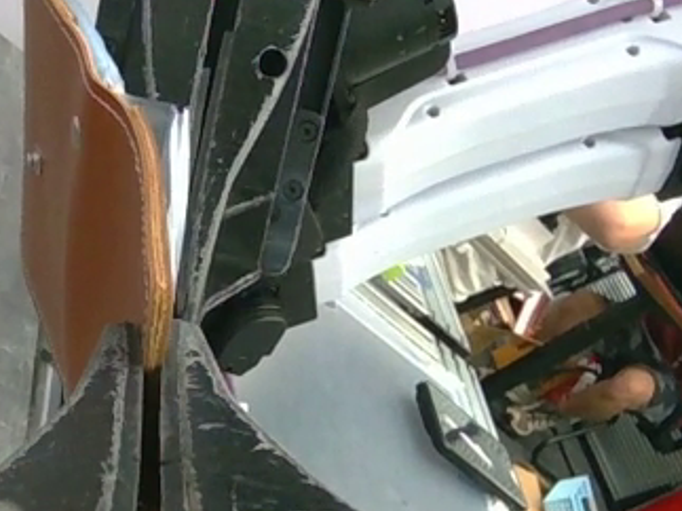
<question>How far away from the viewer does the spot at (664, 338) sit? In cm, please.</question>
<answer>The depth is 365.3 centimeters.</answer>
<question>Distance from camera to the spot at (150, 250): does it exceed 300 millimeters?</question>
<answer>No.</answer>
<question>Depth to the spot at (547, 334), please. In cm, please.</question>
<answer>The camera is 366.2 centimeters from the spot at (547, 334).</answer>
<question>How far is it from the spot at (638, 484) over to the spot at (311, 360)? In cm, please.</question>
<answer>About 368.4 centimeters.</answer>
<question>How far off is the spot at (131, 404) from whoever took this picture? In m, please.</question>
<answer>Somewhere near 0.104 meters.</answer>
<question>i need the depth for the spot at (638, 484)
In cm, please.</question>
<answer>About 411.3 centimeters from the camera.</answer>
